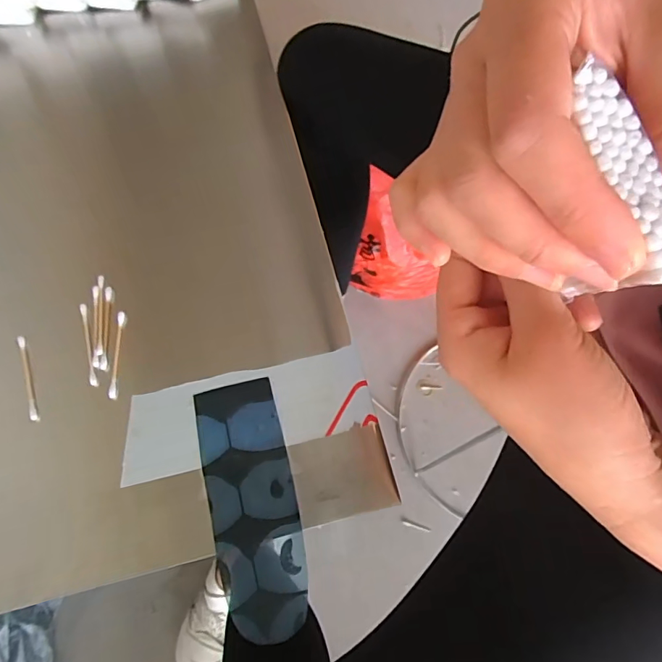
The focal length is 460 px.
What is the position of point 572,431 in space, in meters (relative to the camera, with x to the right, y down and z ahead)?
(0.089, 0.037, 0.168)

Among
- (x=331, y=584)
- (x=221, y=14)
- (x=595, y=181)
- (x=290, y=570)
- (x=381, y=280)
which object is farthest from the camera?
(x=381, y=280)

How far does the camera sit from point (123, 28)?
0.535 m

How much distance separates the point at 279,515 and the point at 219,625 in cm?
43.2

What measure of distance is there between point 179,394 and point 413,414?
0.517 meters

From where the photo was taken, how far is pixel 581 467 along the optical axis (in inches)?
6.74

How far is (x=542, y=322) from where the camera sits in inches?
6.96

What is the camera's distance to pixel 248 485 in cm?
33.2

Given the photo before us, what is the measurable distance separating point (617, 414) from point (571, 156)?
100mm

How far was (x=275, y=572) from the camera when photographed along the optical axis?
31.6 centimetres

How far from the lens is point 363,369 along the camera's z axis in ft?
2.701

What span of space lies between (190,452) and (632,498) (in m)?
0.277

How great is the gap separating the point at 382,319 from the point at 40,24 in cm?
63.0

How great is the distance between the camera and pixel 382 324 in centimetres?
85.2

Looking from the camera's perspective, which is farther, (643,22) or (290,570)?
(290,570)

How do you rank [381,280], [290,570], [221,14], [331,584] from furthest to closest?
[381,280], [331,584], [221,14], [290,570]

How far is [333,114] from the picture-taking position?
50.7 centimetres

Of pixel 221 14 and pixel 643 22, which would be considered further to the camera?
pixel 221 14

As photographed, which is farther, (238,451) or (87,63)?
(87,63)

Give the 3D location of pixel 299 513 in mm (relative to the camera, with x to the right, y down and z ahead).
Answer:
(-22, 129, 324)

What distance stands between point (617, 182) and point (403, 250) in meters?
0.606

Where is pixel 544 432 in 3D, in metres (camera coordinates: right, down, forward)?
(0.082, 0.039, 0.176)

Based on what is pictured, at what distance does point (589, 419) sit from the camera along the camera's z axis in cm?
16.5
